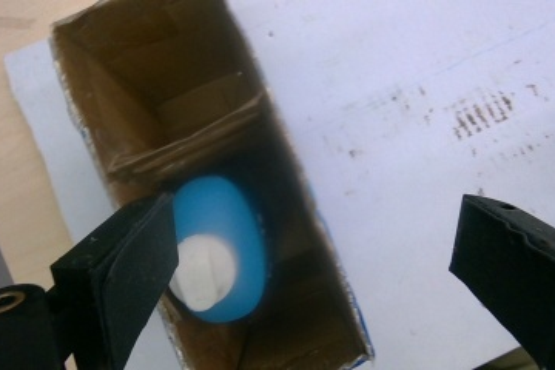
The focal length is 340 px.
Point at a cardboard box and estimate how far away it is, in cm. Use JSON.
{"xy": [174, 116], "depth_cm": 34.9}
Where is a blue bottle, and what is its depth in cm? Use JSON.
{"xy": [219, 275], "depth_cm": 15.2}
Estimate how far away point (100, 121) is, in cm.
20.8
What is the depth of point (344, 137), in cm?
35.6
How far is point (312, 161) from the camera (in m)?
0.354
